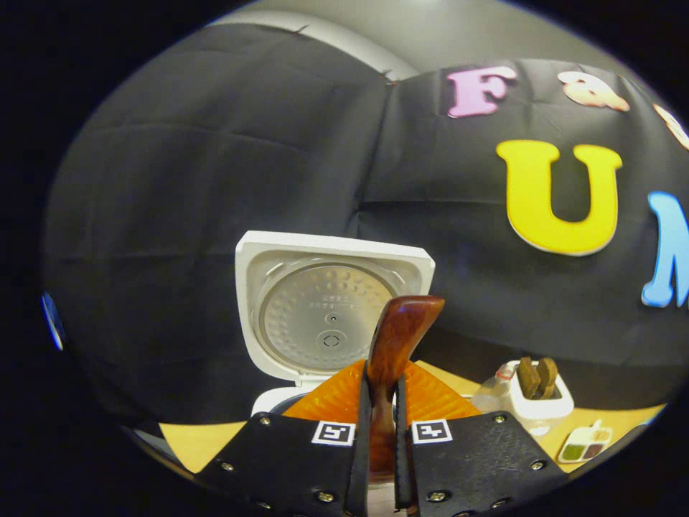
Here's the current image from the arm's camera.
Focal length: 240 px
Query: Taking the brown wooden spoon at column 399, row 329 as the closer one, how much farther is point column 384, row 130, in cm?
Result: 68.1
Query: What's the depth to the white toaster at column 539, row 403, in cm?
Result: 18.7
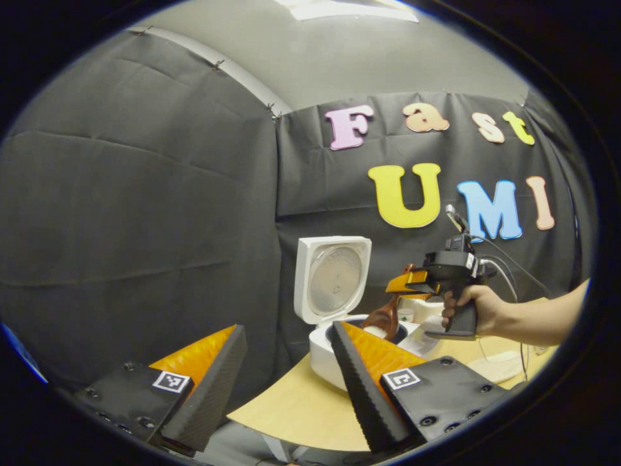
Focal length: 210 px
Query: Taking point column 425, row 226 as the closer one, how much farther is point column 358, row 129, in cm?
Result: 17.5
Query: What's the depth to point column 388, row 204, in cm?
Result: 95.4
